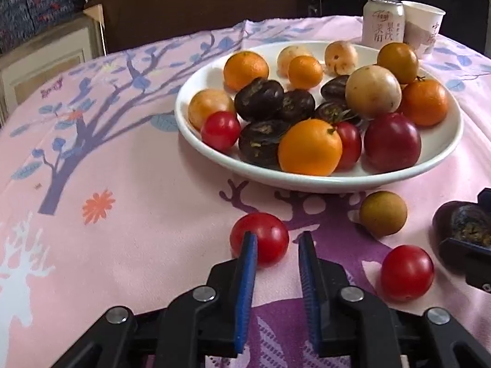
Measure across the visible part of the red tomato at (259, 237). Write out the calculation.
Real size ≈ 3.1 cm
Edge pixels: (233, 226), (287, 249)
Apparent size = √((287 - 233)² + (249 - 226)²) = 59 px
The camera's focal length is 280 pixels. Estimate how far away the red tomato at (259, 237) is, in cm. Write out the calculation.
Distance from the camera = focal length × real size / apparent size = 280 × 3.1 / 59 = 14.7 cm
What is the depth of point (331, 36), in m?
0.453
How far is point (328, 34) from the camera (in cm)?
46.1
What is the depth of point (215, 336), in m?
0.064
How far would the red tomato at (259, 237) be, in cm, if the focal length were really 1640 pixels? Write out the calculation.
Distance from the camera = focal length × real size / apparent size = 1640 × 3.1 / 59 = 86.2 cm
